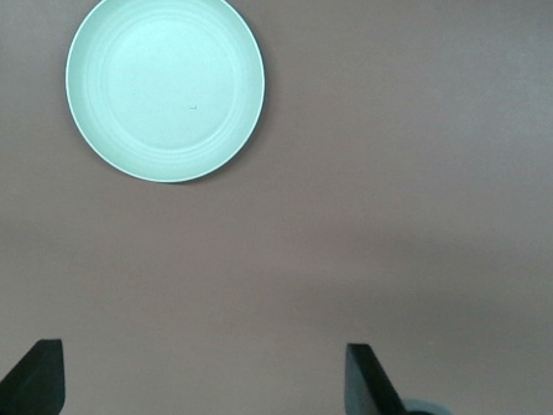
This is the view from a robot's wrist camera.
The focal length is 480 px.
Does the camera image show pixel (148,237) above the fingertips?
yes
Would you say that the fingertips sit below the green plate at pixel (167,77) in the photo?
yes
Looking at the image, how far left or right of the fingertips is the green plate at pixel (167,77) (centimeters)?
left: 7cm
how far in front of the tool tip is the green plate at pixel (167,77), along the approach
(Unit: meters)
0.42m
